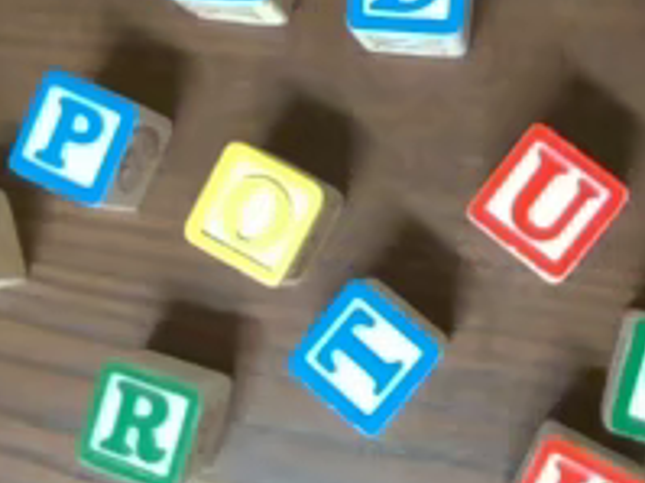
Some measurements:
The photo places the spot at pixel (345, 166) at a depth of 12.0 inches.
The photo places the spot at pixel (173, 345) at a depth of 12.4 inches.
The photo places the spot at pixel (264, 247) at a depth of 11.0 inches.
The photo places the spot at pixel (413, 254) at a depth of 11.9 inches.
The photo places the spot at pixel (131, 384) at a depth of 11.3 inches.
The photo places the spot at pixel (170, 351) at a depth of 12.4 inches.
